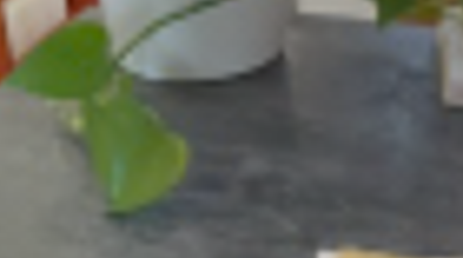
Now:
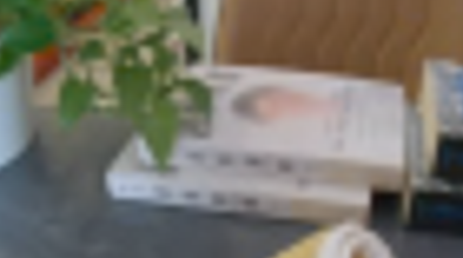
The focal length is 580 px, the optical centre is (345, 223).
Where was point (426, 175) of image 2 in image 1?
out of view
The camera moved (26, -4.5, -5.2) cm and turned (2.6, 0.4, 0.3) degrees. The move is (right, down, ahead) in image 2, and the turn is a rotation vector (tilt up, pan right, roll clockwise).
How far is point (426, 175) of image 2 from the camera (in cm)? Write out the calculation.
In image 1: out of view, so can't triangulate
Depth: about 43.5 cm
